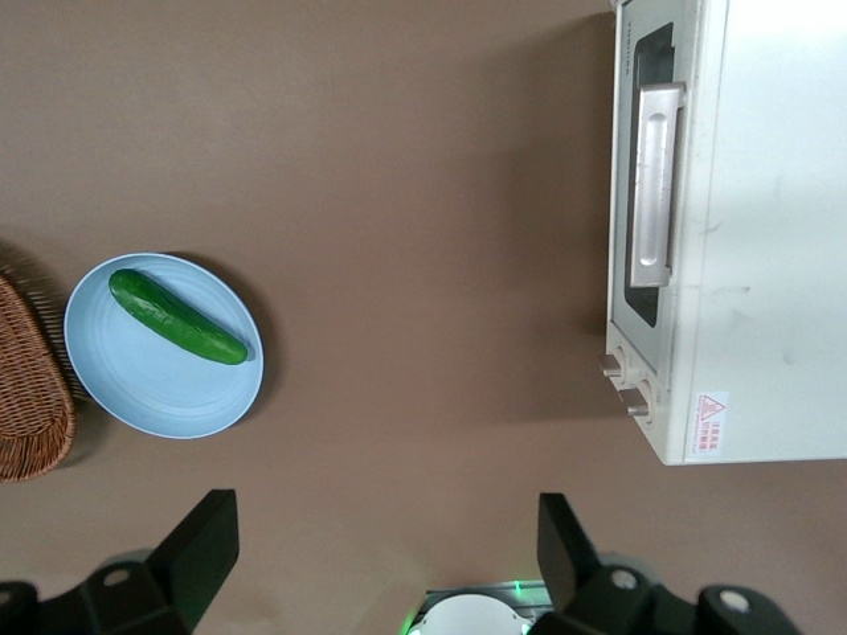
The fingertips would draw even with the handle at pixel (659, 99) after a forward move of 18.8 cm.
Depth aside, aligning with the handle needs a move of 15.4 cm right and 16.9 cm up.
